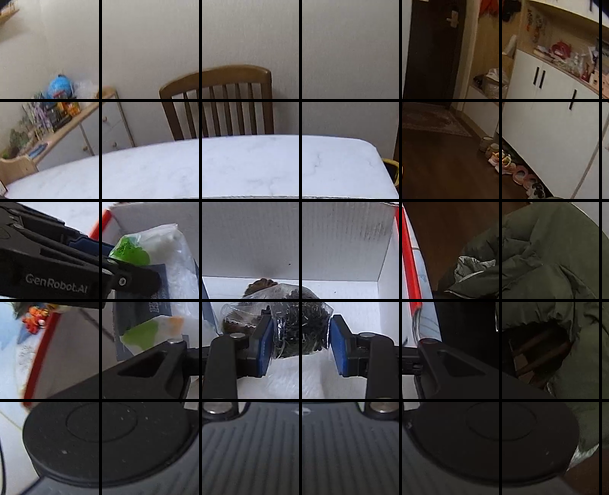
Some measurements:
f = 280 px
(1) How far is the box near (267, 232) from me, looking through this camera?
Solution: 0.251 m
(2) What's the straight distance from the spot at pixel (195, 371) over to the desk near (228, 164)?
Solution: 0.423 m
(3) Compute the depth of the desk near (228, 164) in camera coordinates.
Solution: 0.452 m
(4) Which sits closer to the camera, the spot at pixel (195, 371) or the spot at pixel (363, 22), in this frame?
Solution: the spot at pixel (195, 371)
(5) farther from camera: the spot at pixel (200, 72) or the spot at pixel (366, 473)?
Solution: the spot at pixel (200, 72)
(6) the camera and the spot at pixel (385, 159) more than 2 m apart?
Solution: no
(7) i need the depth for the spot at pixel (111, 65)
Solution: 0.825 m
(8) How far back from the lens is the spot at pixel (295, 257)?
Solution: 0.273 m
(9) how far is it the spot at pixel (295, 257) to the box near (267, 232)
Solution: 0.040 m
